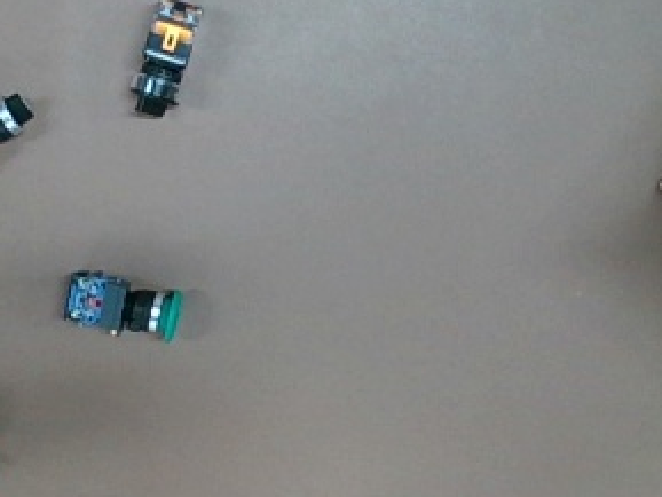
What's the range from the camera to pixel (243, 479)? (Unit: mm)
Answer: 661 millimetres
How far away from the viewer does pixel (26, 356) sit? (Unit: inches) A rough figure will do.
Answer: 25 inches
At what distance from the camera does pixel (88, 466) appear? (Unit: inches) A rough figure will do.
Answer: 25 inches
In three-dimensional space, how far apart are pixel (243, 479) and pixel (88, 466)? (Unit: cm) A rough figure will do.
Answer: 12 centimetres
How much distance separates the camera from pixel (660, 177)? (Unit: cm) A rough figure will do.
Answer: 67 centimetres
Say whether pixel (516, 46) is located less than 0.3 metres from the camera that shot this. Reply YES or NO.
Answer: NO
